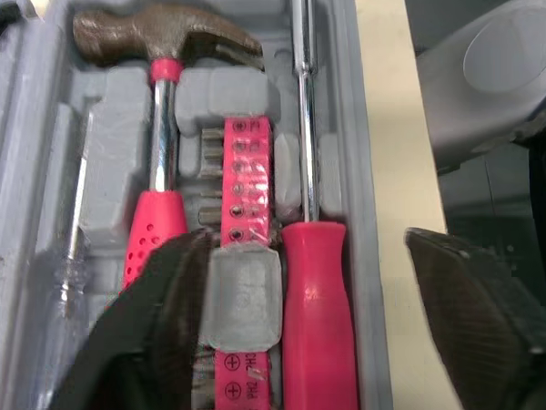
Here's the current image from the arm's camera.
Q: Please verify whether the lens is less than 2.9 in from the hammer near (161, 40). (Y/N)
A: N.
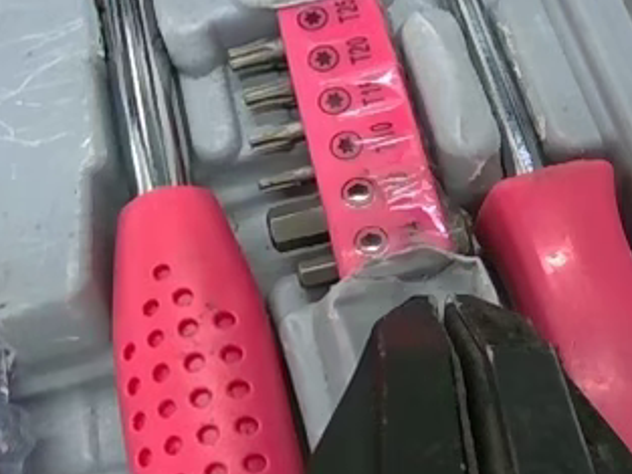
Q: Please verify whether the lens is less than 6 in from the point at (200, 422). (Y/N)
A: Y.
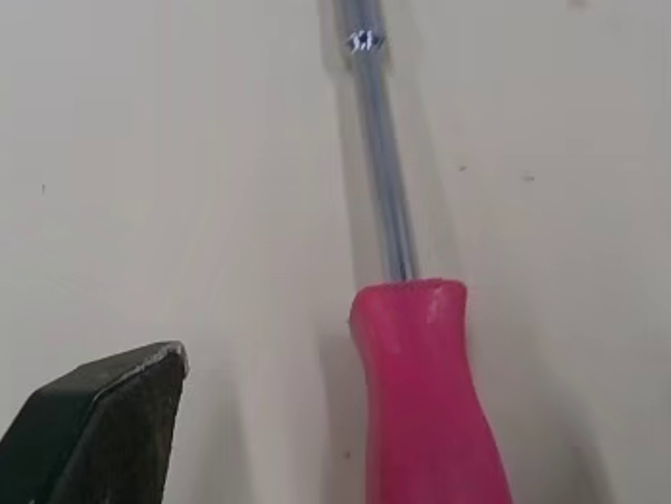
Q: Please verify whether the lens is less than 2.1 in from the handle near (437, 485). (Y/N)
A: N.
